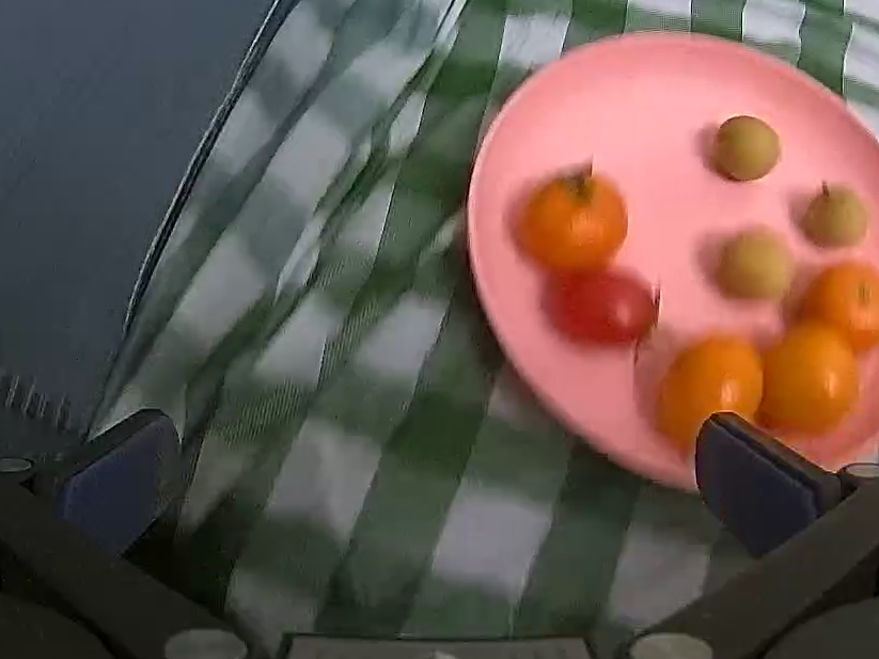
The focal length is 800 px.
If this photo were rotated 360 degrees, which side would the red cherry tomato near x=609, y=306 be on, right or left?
Right

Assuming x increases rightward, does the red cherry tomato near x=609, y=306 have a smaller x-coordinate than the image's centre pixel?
No

